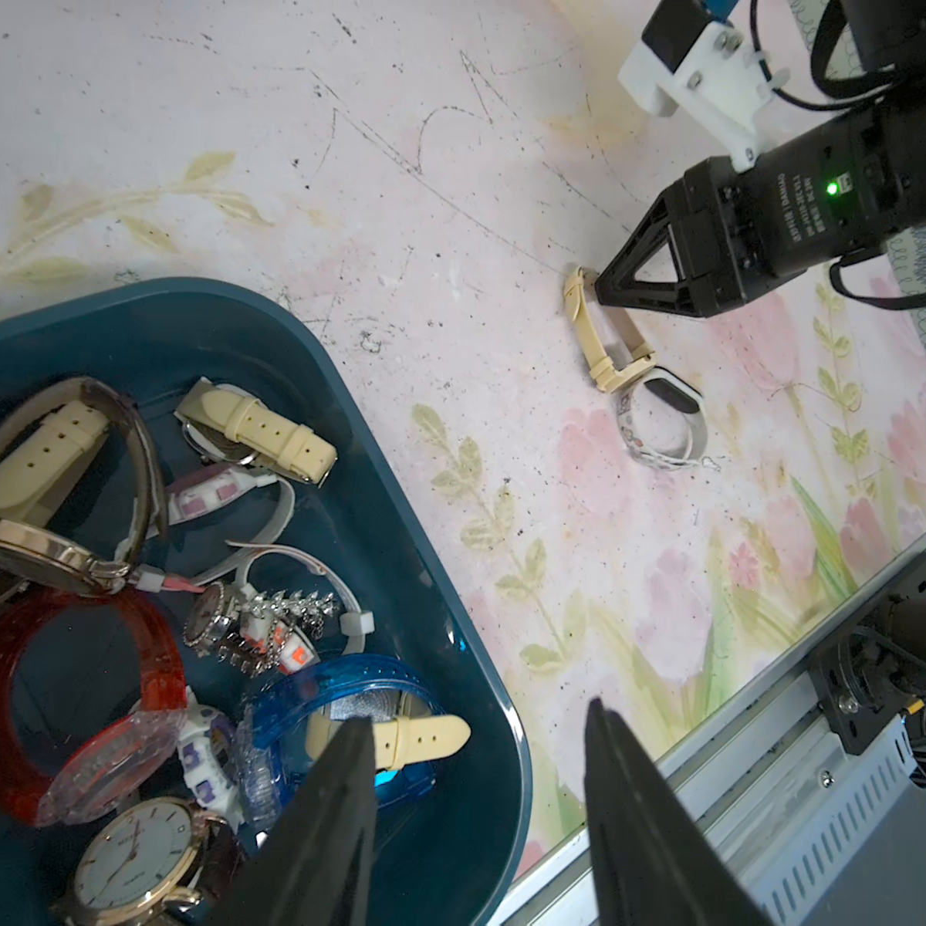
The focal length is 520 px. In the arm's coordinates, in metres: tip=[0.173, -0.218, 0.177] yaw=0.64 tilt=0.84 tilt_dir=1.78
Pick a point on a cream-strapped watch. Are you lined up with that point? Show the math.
Cream-strapped watch: pixel (232, 416)
Going straight down, the gripper lands at: (347, 671)
Error right in the image: about -0.051 m
Error up in the image: about 0.092 m
Image right, in the arm's axes = (cos(yaw), sin(yaw)) = (cos(0.64), sin(0.64)) = (0.802, 0.597)
Image up, in the arm's axes = (-sin(yaw), cos(yaw)) = (-0.597, 0.802)
Move = error right * image right + error up * image up = -0.051 * (0.802, 0.597) + 0.092 * (-0.597, 0.802) = (-0.096, 0.043) m
Goal = tip + move = (0.173, -0.218) + (-0.096, 0.043) = (0.077, -0.175) m
Length of the move = sqrt((-0.096)^2 + 0.043^2) = 0.105 m
Lined up (within 0.02 m)? 0.105 >= 0.02, so no
